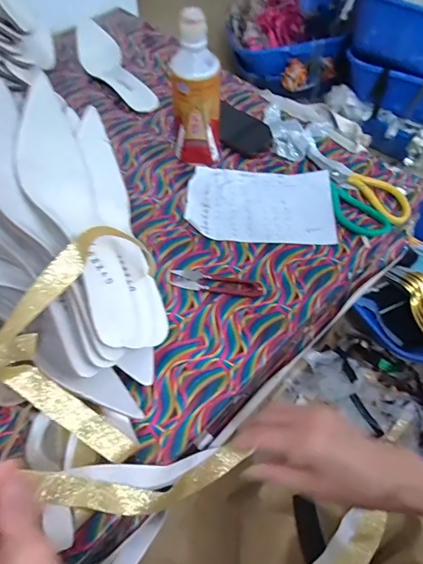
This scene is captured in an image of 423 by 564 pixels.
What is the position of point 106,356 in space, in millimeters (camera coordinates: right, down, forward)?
(-95, 67, 349)

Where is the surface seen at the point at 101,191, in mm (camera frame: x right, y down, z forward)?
(-122, -100, 426)

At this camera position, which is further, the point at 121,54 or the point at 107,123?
the point at 121,54

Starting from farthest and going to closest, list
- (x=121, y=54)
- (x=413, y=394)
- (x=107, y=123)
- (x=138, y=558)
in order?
(x=413, y=394)
(x=121, y=54)
(x=107, y=123)
(x=138, y=558)

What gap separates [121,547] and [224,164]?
517mm

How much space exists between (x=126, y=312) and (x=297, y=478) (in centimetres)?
21.6

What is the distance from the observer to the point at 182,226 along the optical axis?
1.751 ft

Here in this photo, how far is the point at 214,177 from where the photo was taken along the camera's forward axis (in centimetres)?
58.5

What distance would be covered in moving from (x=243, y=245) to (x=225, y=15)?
184.5cm

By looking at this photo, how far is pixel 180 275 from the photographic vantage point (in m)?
0.493

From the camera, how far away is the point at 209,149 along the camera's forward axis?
22.72 inches

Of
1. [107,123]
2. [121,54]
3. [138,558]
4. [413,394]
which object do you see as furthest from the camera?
[413,394]

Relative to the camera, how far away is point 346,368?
1.110 metres

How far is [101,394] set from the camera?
35.1 centimetres

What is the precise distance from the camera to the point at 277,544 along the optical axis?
16.72 inches

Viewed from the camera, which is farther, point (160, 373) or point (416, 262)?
point (416, 262)

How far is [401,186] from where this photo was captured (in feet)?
1.931

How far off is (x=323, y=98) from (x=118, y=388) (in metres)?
1.797

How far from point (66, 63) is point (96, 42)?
0.233 ft

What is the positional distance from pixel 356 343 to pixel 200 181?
80.5 cm

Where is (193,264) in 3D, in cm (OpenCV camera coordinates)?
(-2.4, -2.2, 50.2)

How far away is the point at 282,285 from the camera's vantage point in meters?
0.489

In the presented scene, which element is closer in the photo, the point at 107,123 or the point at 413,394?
the point at 107,123
